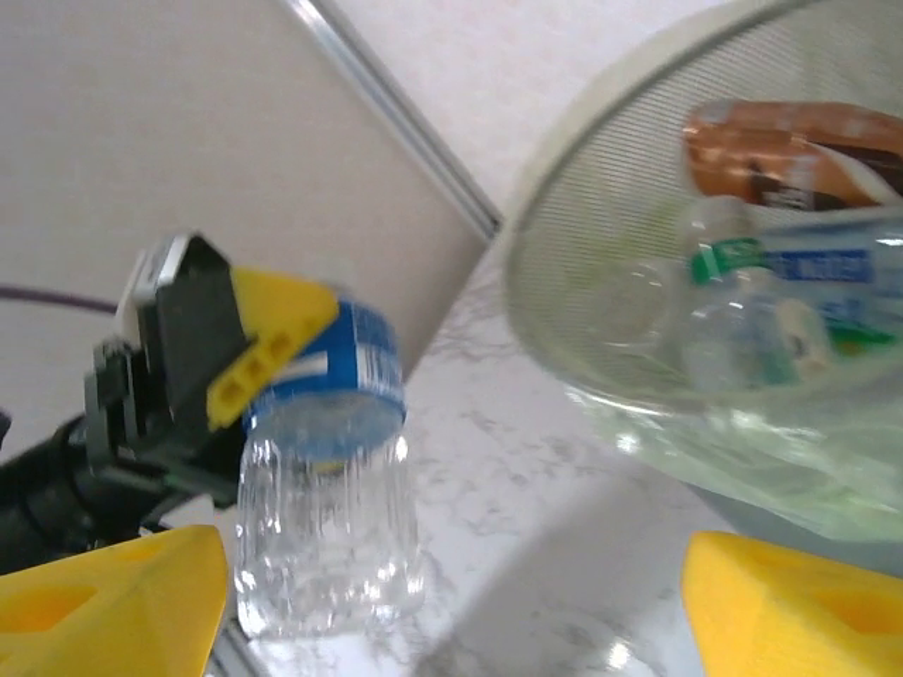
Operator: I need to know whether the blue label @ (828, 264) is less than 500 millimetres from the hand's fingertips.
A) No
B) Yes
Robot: B)
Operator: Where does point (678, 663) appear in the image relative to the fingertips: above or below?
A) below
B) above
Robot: A)
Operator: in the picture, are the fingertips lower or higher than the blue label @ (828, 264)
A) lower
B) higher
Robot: A)
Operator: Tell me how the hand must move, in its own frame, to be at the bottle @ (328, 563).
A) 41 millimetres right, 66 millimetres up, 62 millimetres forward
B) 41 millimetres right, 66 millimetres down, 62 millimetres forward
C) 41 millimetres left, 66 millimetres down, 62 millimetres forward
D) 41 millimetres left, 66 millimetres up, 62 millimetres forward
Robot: C)
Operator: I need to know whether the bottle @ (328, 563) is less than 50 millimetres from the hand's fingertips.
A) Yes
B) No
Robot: B)
